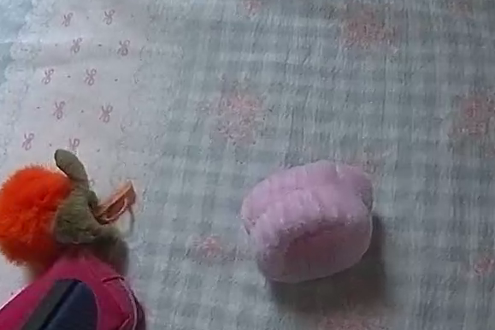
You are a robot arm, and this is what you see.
[request] I'm about to grab the purple puff. How wide is it?
a: 15 cm b: 66 cm c: 32 cm d: 7 cm
[reply] d
